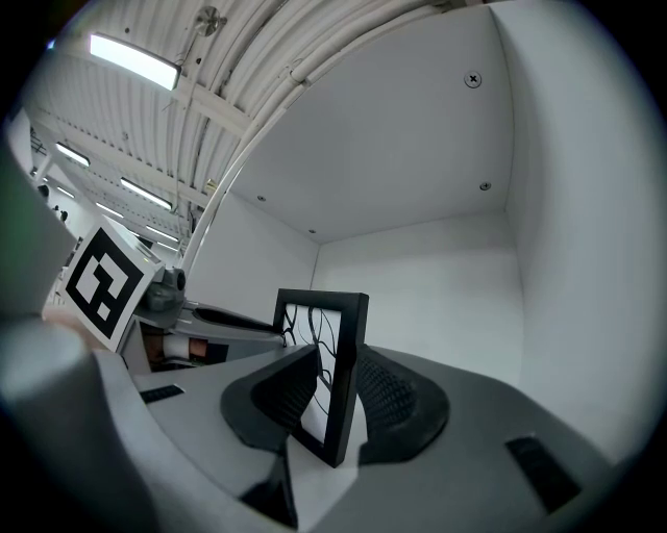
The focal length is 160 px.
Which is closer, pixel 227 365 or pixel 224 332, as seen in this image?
pixel 227 365

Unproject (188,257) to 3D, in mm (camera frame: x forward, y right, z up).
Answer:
(192, -227, 12)

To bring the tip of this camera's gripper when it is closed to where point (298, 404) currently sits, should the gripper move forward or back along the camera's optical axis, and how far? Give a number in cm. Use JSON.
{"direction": "back", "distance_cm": 3.2}

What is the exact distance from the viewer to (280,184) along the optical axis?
8.61 inches

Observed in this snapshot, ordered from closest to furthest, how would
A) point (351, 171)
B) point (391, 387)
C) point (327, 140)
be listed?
point (391, 387)
point (327, 140)
point (351, 171)

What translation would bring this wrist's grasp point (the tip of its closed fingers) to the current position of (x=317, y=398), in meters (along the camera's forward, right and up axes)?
(0.004, -0.008, -0.060)

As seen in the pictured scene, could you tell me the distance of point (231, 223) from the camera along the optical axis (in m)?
0.247

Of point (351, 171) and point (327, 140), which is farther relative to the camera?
point (351, 171)

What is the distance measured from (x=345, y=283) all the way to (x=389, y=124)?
259mm

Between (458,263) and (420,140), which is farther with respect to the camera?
(458,263)

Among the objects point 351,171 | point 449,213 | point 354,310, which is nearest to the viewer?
point 354,310

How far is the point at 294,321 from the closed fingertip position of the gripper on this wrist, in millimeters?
49

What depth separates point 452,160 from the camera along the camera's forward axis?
5.03 inches

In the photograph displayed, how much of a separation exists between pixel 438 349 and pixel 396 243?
0.178m

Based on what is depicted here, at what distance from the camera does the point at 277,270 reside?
12.31 inches

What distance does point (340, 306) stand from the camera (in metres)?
0.120

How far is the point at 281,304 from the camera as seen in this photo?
158 mm

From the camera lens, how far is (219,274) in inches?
8.93

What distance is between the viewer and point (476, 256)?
172 mm

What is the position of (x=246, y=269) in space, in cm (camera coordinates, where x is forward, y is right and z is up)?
(26.3, -15.9, -0.6)

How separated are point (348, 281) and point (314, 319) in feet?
0.590

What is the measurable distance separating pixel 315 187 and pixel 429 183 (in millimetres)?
156

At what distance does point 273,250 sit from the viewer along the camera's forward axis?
0.309 m

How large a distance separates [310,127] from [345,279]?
254 millimetres

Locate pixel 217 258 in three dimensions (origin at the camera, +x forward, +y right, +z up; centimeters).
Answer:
(22.6, -19.5, 1.2)

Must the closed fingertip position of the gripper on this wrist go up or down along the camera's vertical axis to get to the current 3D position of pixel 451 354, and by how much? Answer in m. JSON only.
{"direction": "down", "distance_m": 0.060}

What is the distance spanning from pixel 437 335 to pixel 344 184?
24.0 cm
